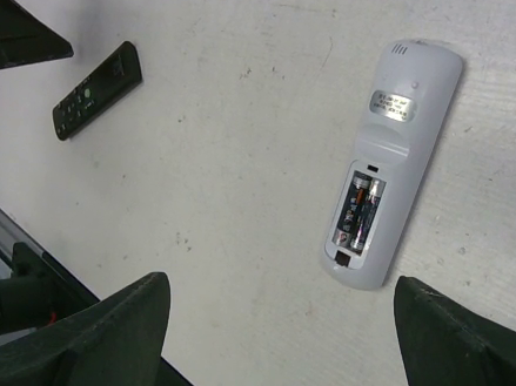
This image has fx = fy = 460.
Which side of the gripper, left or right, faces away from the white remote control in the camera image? Left
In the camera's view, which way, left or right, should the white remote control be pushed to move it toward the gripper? Left
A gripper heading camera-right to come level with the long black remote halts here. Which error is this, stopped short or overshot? Overshot
